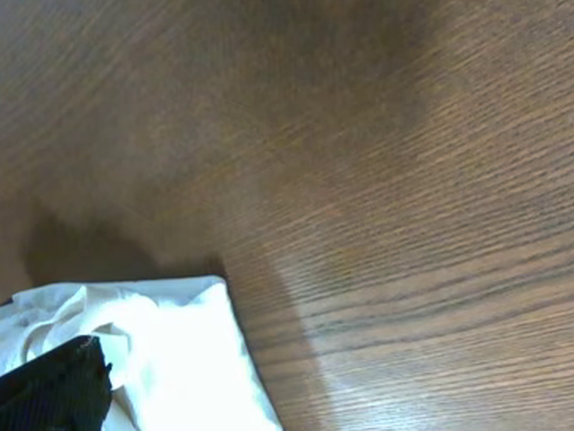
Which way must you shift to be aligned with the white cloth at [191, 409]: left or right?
Left

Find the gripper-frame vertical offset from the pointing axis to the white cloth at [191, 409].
Down: 0.157m

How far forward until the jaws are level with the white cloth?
0.125m

